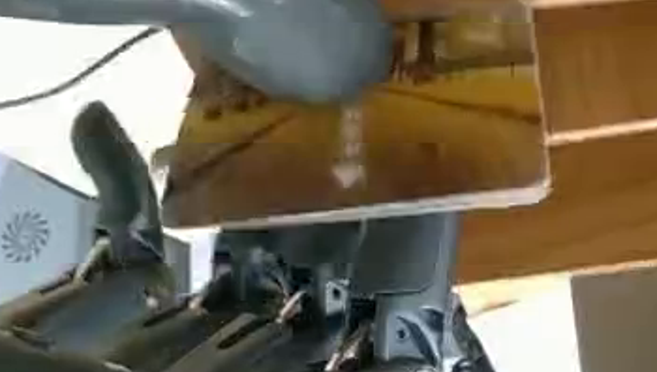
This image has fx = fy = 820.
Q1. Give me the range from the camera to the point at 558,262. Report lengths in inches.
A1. 6.6 in

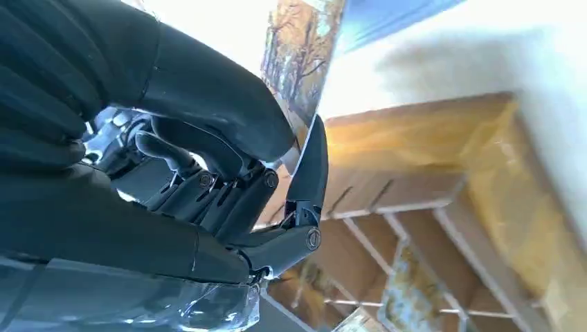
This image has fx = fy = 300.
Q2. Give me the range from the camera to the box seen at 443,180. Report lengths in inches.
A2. 5.2 in

